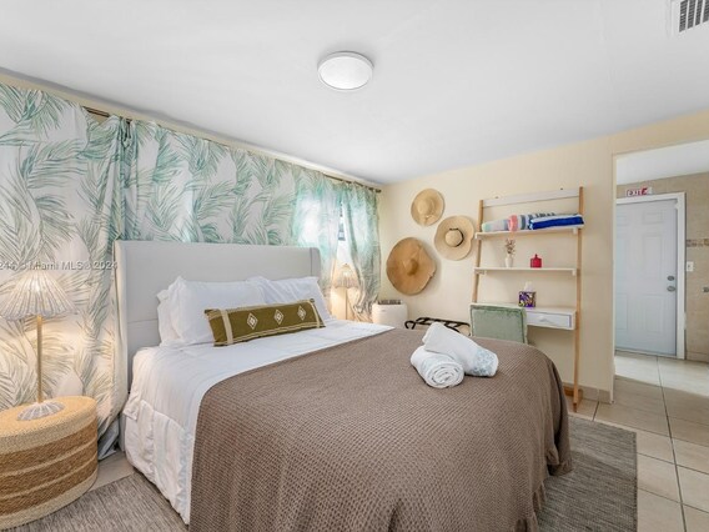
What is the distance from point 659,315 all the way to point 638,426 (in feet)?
8.54

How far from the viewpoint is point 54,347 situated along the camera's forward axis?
6.48 feet

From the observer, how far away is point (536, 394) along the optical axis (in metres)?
1.58

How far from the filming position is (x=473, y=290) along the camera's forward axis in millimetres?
3580

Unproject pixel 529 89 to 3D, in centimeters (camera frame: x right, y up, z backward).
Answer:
(113, 114, -211)

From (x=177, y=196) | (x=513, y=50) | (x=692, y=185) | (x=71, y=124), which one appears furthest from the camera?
(x=692, y=185)

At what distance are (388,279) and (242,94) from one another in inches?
112

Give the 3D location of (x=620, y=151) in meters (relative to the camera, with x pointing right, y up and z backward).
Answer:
(2.30, 0.98, -2.81)

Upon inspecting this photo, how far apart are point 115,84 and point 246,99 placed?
0.77 metres

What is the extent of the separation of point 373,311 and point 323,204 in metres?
1.38

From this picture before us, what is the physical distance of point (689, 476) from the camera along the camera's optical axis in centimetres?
189

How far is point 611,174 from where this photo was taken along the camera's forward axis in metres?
2.88

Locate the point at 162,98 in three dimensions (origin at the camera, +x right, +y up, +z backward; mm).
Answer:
(-1290, 1131, -2219)

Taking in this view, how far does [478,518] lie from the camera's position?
0.90 m

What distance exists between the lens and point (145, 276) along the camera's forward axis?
88.0 inches

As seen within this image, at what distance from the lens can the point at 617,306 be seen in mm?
4588

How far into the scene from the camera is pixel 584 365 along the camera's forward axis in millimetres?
2999

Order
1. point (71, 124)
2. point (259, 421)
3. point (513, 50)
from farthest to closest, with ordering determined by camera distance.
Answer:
point (71, 124)
point (513, 50)
point (259, 421)

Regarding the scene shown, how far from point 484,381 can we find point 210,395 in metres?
1.19

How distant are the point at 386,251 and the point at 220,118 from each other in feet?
8.60

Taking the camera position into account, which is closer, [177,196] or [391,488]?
[391,488]

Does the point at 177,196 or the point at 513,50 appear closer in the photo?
the point at 513,50

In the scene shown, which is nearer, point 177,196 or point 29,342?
point 29,342
